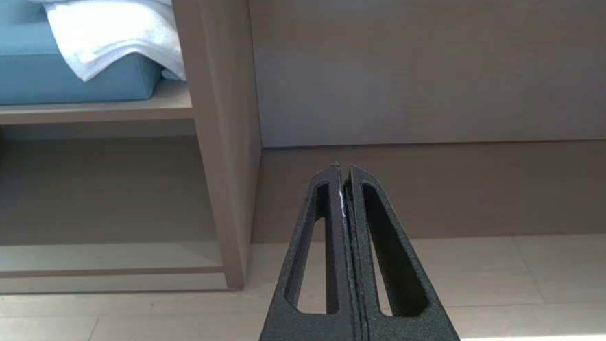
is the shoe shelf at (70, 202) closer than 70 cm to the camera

nope

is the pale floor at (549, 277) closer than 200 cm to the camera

yep

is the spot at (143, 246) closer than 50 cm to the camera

nope

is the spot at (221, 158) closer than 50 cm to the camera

nope

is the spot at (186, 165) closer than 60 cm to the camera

nope

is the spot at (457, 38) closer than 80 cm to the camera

nope

